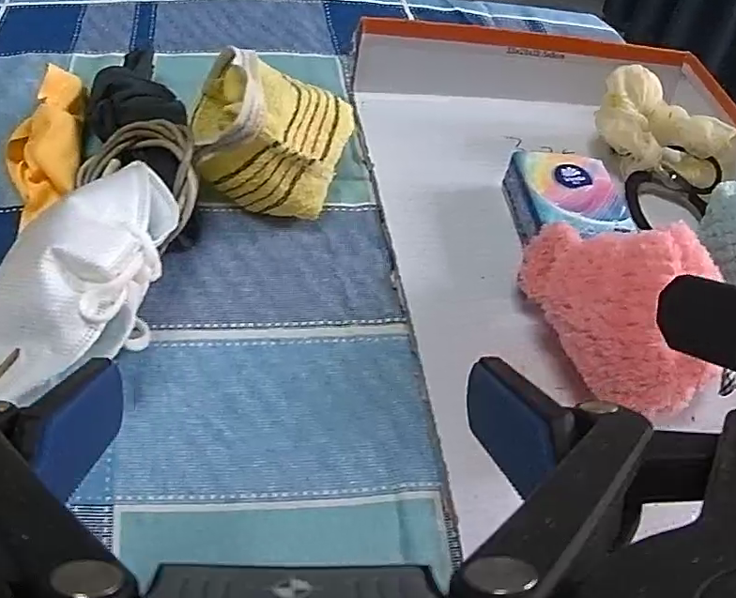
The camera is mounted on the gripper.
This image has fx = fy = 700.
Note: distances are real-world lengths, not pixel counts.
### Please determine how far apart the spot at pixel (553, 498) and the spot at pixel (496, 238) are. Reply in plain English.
The 3D distance between the spot at pixel (553, 498) and the spot at pixel (496, 238) comes to 26.8 cm.

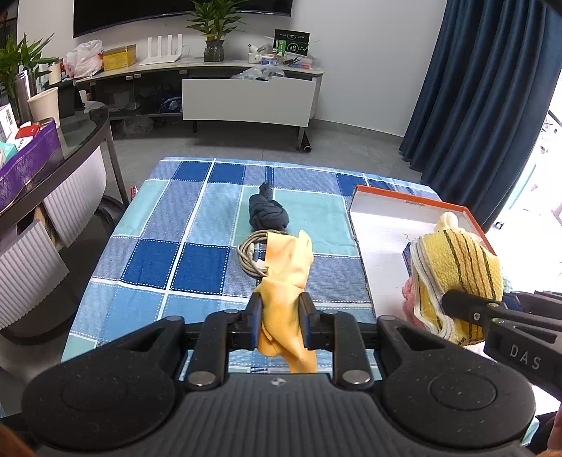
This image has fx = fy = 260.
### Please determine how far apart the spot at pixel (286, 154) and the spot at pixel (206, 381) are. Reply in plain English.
The 3D distance between the spot at pixel (286, 154) and the spot at pixel (206, 381) comes to 136.4 cm.

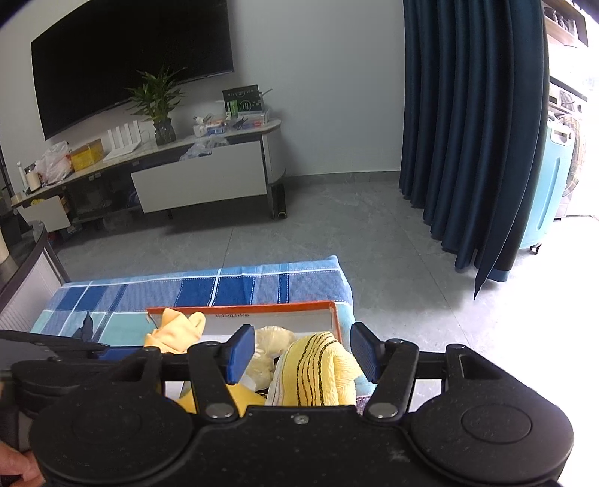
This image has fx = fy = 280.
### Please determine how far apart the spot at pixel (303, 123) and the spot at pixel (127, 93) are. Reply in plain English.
The 3D distance between the spot at pixel (303, 123) and the spot at pixel (127, 93) comes to 102.3 cm.

